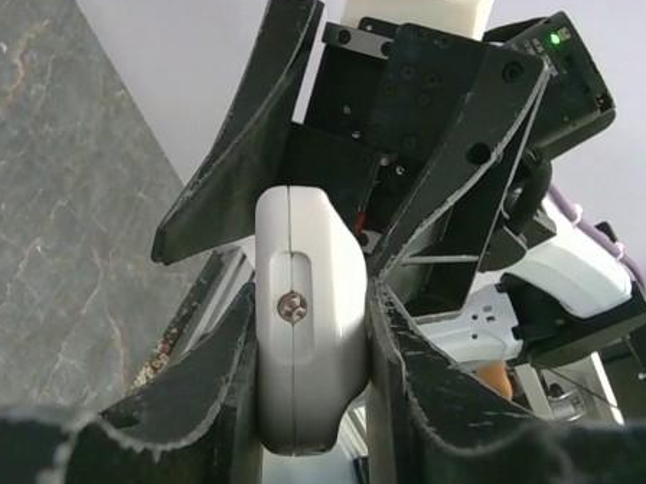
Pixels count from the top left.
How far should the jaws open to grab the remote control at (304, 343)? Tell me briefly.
My estimate is 0.019 m.

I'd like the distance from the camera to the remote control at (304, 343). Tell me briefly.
The depth is 0.104 m.

